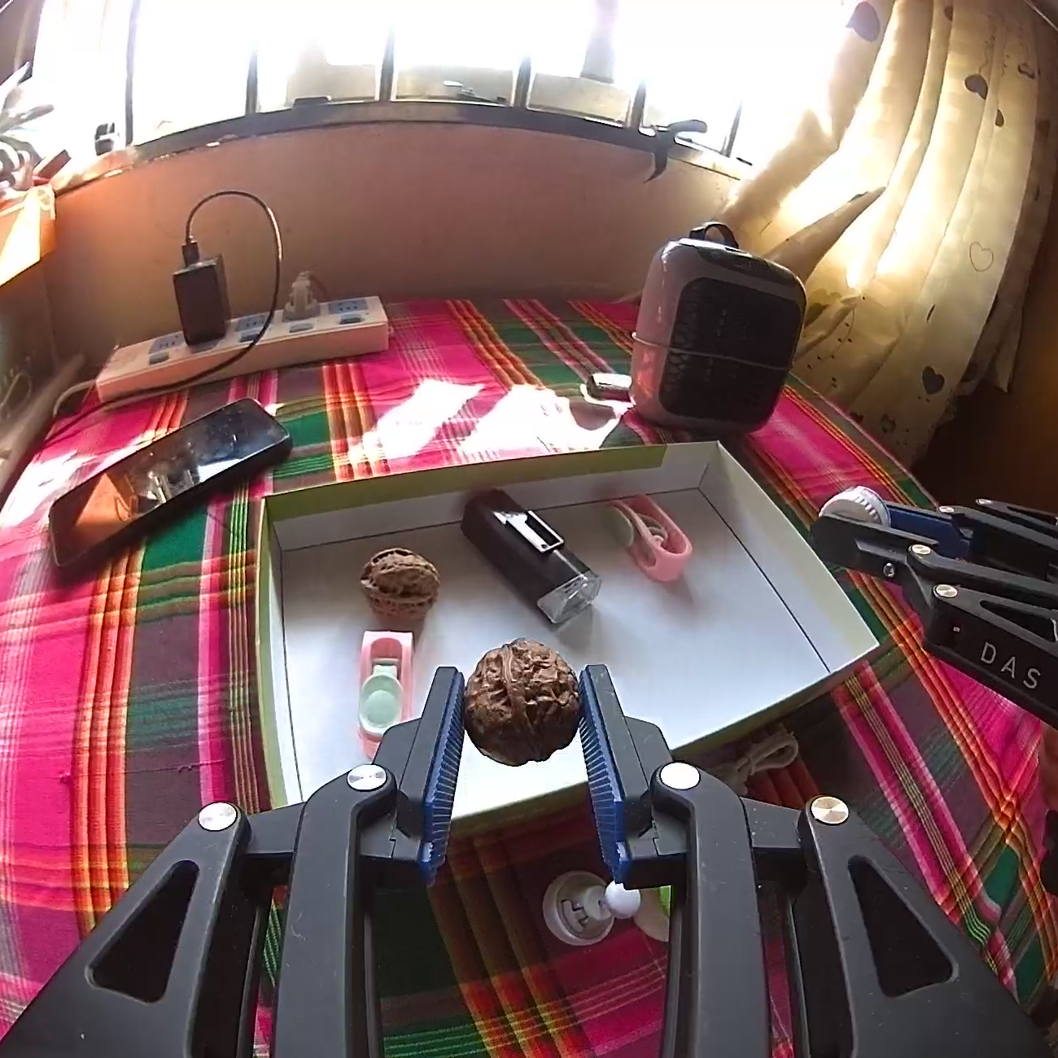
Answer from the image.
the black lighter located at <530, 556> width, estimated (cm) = 3
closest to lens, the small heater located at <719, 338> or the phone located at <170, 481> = phone
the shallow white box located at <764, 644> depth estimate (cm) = 21
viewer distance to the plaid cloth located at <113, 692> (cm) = 16
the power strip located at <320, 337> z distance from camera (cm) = 34
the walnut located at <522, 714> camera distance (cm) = 10
